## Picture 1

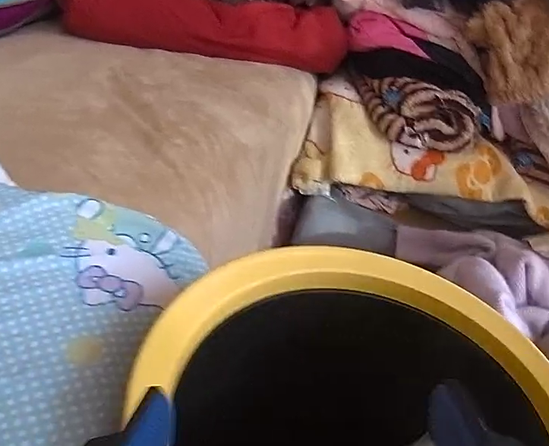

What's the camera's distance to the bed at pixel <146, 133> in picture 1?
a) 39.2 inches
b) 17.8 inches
b) 17.8 inches

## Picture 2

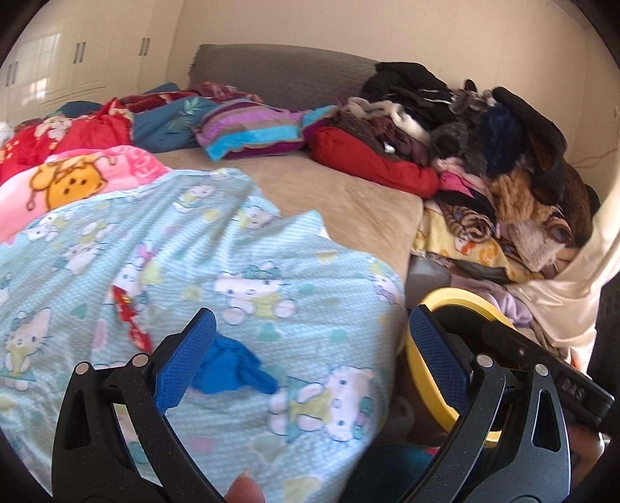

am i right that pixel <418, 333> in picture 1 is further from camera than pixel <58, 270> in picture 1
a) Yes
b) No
a) Yes

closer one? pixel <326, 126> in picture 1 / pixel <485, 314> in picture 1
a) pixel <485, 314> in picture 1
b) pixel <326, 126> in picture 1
a) pixel <485, 314> in picture 1

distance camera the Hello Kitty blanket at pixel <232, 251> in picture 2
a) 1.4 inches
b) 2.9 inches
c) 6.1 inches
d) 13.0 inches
d) 13.0 inches

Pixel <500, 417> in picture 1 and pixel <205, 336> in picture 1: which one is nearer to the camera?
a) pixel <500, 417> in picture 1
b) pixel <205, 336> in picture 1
b) pixel <205, 336> in picture 1

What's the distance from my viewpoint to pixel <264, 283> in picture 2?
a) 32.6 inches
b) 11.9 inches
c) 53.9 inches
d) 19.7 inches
b) 11.9 inches

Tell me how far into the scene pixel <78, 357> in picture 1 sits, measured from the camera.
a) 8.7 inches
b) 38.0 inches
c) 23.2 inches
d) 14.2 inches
a) 8.7 inches

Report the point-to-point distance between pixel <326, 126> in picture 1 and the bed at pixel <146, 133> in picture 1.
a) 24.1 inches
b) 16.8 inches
b) 16.8 inches

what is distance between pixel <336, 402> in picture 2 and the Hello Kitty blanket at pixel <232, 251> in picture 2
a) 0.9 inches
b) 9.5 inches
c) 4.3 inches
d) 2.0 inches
b) 9.5 inches

